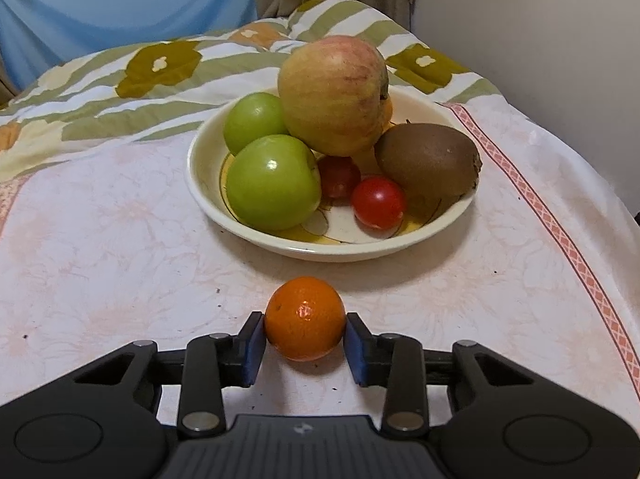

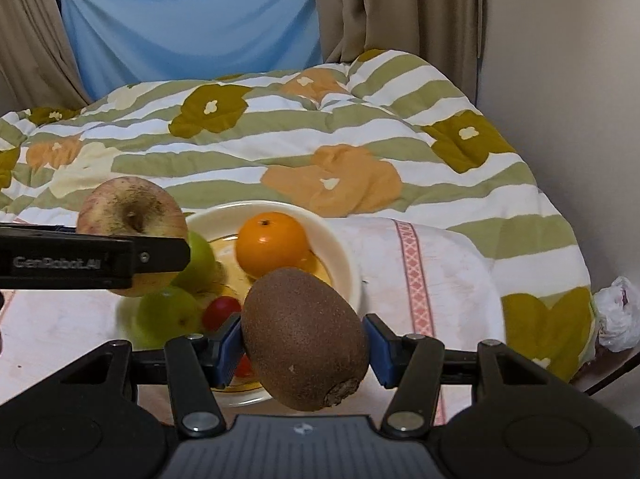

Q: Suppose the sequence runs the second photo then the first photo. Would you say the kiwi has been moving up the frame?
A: Yes
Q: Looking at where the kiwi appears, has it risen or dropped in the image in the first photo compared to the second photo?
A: Risen
